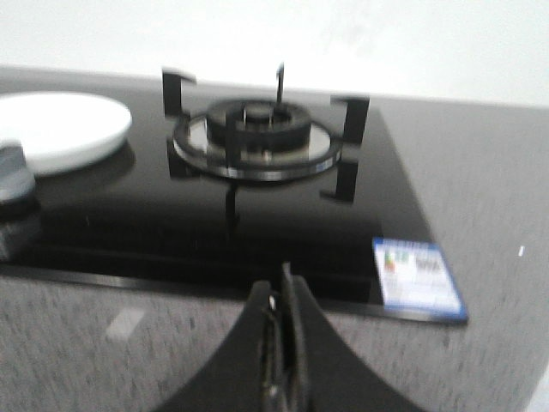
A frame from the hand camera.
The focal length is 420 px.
Prompt: Please compute the straight-line distance between the point at (366, 286) and the blue label at (418, 277).
Response: 0.035 m

Prompt: Please compute the straight-line distance between the point at (21, 382) and the point at (254, 142).
Response: 0.264 m

Prompt: Please compute the straight-line distance between the point at (196, 394) and the point at (119, 51).
Response: 0.720 m

Prompt: Please compute the straight-line distance between the point at (195, 67) and the point at (359, 296).
Response: 0.555 m

Prompt: Of the blue label at (418, 277) and the point at (196, 394), which has the smaller depth?
Response: the point at (196, 394)

Prompt: Give me the depth of the point at (359, 296).
Response: 0.244 m

Prompt: Say the depth of the point at (254, 142).
Response: 0.397 m

